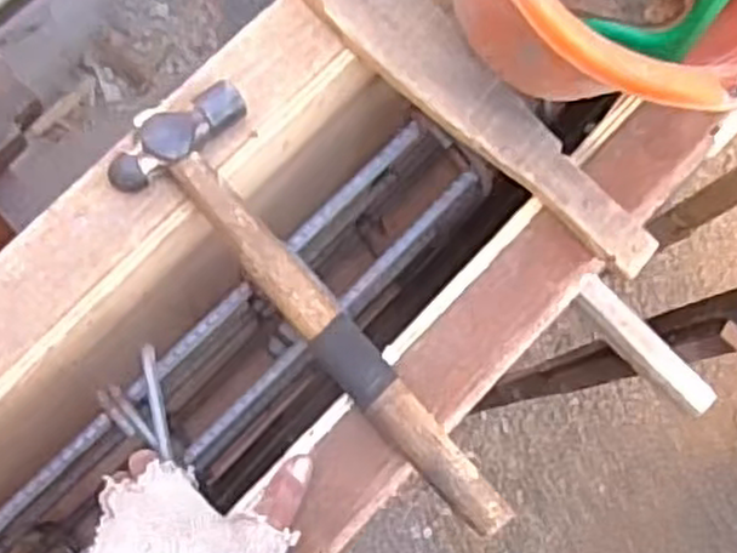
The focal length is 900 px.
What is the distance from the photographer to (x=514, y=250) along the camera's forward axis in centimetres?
59.8

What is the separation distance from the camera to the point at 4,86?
0.888 meters

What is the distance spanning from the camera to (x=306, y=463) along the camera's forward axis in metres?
0.543

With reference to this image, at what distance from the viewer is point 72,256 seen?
0.582 meters

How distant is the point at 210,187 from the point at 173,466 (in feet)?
0.572

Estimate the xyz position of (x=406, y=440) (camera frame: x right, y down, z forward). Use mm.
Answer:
(23, 100, 537)

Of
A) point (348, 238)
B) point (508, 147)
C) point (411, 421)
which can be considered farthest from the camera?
point (348, 238)

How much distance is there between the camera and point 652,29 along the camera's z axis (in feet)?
1.626

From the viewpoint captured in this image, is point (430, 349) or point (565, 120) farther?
point (565, 120)

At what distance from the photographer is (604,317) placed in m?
1.265

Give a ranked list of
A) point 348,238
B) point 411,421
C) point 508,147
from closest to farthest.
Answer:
point 411,421
point 508,147
point 348,238

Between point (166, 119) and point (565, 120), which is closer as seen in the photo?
point (166, 119)

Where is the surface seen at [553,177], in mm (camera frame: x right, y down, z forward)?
(122, -64, 594)

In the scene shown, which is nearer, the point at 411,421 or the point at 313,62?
the point at 411,421

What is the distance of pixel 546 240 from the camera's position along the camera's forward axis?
1.974 ft

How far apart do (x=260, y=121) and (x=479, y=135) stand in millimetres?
145

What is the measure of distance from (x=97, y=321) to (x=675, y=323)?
0.900 m

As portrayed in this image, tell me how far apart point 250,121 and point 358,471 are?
0.239m

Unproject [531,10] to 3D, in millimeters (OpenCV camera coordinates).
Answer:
(75, -120, 420)

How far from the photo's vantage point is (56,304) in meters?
0.571

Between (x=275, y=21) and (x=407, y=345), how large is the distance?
237mm

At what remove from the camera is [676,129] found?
622 mm

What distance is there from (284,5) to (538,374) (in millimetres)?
1286
